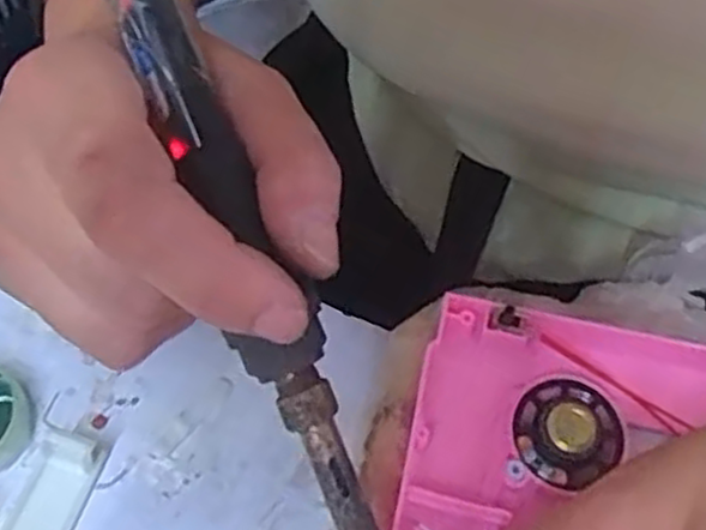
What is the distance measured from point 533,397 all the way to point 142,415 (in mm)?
125

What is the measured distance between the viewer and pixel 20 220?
0.195m

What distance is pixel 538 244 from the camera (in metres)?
0.354

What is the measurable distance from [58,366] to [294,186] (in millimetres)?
141

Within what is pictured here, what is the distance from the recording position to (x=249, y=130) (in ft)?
0.660

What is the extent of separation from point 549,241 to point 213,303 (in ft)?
0.688

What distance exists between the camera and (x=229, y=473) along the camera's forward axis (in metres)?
0.275

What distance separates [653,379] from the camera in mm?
245

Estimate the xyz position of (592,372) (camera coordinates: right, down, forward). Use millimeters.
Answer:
(66, 28, 244)

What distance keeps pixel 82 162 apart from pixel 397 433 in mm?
115

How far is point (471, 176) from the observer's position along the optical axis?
36.4 cm

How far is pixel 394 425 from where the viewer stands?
0.239 metres

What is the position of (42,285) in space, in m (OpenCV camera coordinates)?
(-0.073, 0.004, 0.203)

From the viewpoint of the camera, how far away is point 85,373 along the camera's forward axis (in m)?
0.291

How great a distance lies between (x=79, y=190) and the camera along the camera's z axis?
0.556ft

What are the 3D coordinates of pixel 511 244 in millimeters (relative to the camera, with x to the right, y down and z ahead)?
(65, -10, 355)
